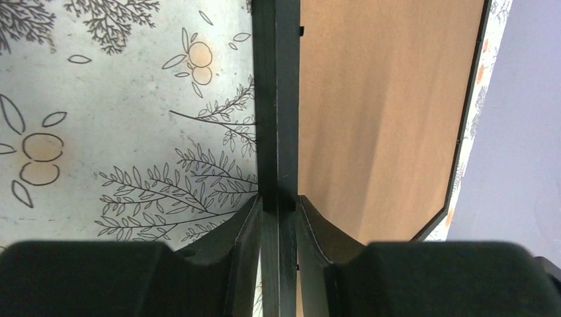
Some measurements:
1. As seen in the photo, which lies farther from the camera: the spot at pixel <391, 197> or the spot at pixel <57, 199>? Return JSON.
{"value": "spot at pixel <391, 197>"}
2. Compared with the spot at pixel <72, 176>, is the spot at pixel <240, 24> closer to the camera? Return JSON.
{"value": false}
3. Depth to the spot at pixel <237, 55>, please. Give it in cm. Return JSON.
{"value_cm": 12.3}
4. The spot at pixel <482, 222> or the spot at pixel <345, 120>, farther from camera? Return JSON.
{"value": "spot at pixel <482, 222>"}
